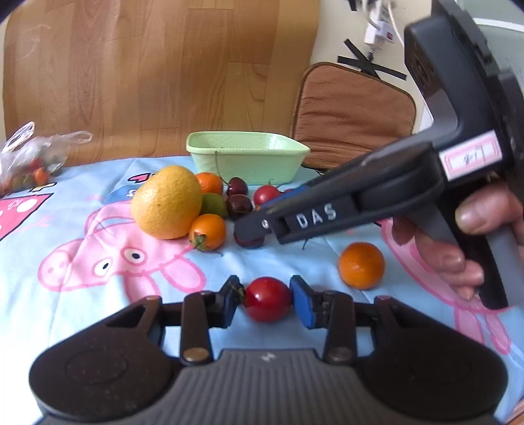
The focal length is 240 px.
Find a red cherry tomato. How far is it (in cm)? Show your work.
Pixel: (268, 299)
Endpoints: (266, 323), (269, 276)
Apparent size = sqrt((269 - 266)^2 + (323 - 276)^2) = 47 px
Actual size ≈ 2.8 cm
Depth = focal length * actual size / apparent size = 240 * 2.8 / 47 = 14.3 cm
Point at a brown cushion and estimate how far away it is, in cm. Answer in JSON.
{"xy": [350, 111], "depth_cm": 51.9}
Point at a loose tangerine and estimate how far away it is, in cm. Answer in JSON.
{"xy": [361, 265], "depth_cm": 16.8}
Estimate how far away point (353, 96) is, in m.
0.50
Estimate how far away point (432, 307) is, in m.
0.17
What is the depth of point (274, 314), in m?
0.13
